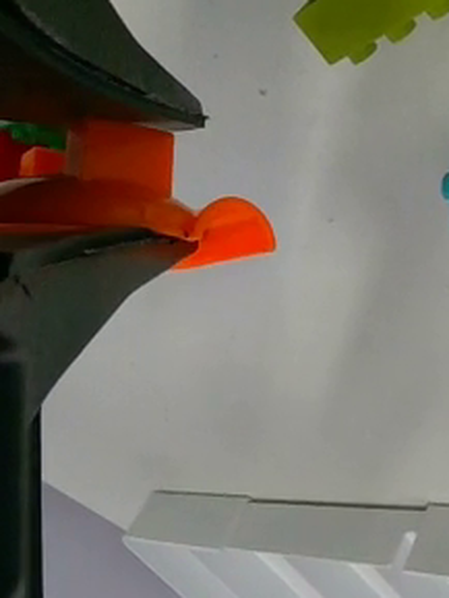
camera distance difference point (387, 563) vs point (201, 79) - 14.8 centimeters
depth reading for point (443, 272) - 32.8 centimeters
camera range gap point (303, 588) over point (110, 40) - 57.8 centimeters
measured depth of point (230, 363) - 47.5 centimeters
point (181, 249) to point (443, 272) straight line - 22.1 centimeters
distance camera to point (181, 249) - 13.0 centimeters
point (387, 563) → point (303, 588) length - 22.5 centimeters
